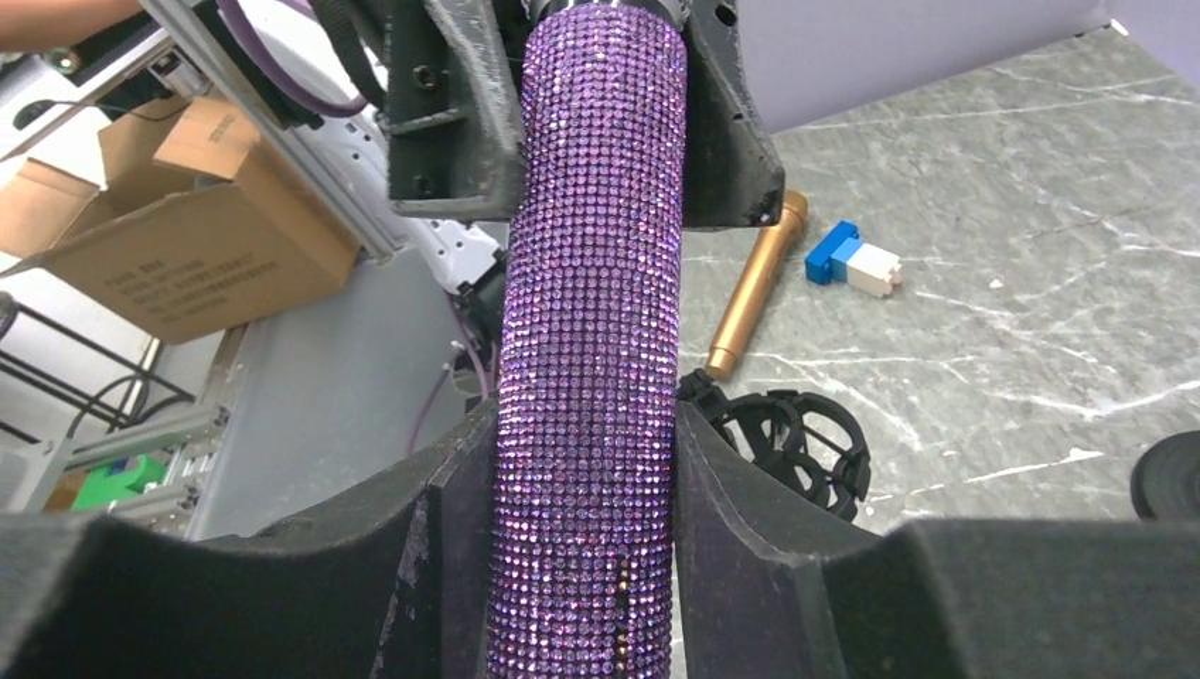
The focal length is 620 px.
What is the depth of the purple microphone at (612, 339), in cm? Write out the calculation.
Physical size ≈ 3.6 cm
Opposite edges: (505, 336), (677, 341)
Size in the image = √((677 − 505)² + (341 − 336)²) = 172 px
Depth = focal length × physical size ÷ size in the image = 620 × 3.6 ÷ 172 = 13.0 cm
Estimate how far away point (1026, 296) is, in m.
0.560
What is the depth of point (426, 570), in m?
0.077
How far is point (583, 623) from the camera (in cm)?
11.1
